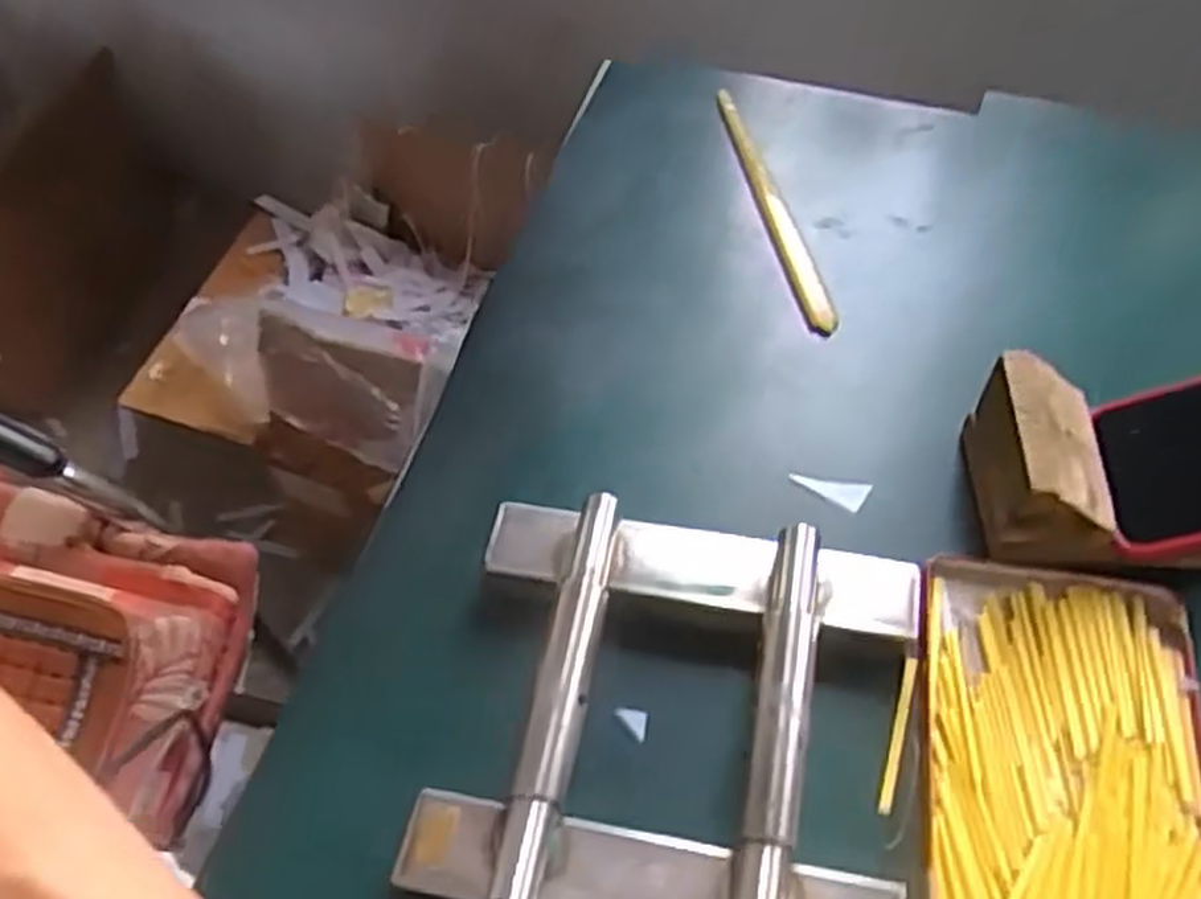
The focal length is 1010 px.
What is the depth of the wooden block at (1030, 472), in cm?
48.1
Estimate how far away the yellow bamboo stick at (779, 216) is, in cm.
62.5
